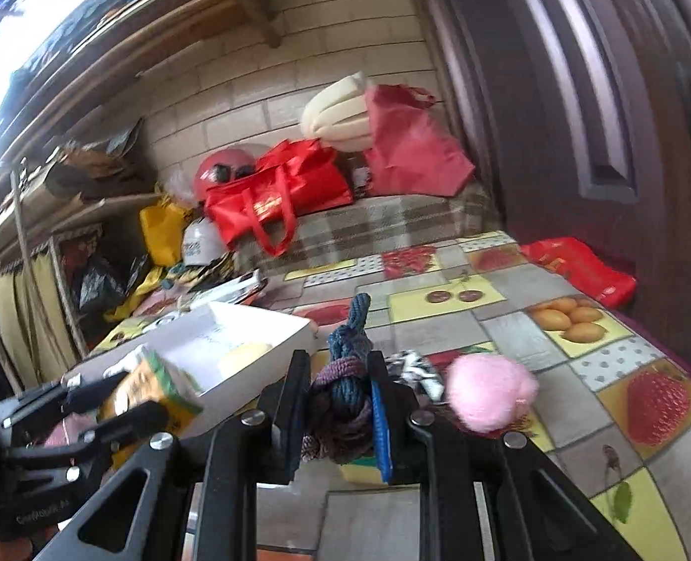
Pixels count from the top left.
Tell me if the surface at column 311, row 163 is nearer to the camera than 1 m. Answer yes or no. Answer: Yes
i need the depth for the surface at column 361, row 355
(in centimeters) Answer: 11.7 cm
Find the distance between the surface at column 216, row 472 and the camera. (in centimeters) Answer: 5.2 cm
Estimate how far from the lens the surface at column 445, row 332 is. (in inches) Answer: 13.4 in
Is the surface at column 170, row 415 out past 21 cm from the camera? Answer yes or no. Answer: No
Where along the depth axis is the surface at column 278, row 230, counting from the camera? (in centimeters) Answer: 80.1 cm
